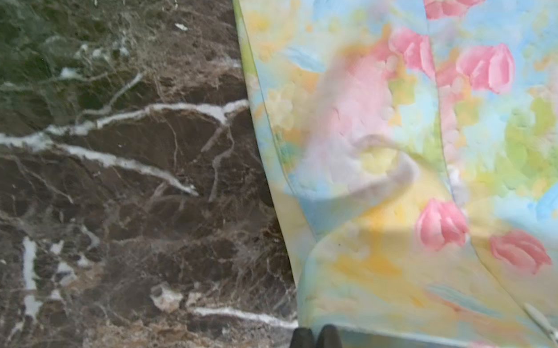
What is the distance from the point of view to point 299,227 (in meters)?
0.173

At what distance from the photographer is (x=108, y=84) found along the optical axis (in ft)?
0.625

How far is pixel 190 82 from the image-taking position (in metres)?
0.190

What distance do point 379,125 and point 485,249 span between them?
92mm

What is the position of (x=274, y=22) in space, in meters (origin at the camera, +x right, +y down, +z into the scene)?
(-0.001, -0.088, 0.189)

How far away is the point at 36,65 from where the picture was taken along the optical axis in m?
0.193

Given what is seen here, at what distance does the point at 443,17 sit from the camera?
180 millimetres

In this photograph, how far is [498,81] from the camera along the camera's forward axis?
0.569 feet

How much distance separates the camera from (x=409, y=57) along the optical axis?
0.178 m

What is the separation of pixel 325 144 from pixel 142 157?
0.107 meters

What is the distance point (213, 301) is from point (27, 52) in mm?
174

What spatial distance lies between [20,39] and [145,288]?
0.155m

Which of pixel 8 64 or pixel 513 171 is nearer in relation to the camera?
pixel 513 171

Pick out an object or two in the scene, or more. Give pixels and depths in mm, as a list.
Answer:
- cloth (491,142): 171 mm

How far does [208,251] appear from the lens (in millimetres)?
175

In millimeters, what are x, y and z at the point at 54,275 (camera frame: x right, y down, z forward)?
(-119, 51, 175)
